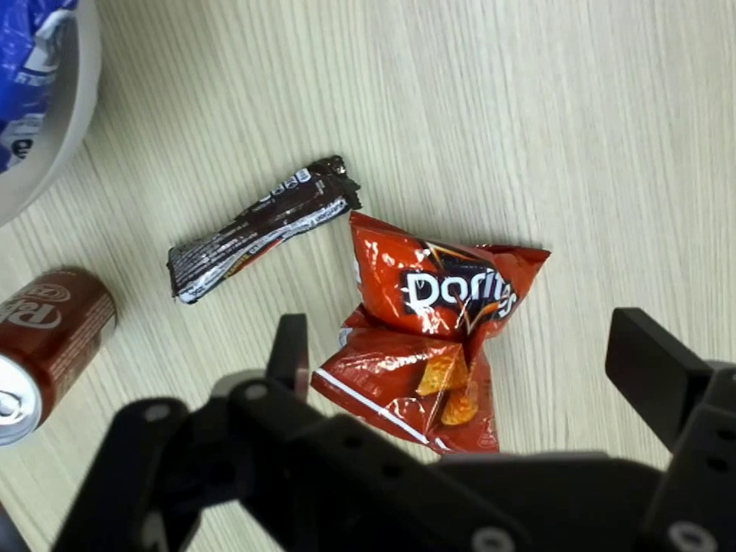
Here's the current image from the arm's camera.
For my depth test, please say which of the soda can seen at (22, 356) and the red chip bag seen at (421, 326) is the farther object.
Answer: red chip bag
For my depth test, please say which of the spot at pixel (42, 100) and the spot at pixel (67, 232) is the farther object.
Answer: spot at pixel (67, 232)
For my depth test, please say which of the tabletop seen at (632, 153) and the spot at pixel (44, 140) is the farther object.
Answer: tabletop seen at (632, 153)
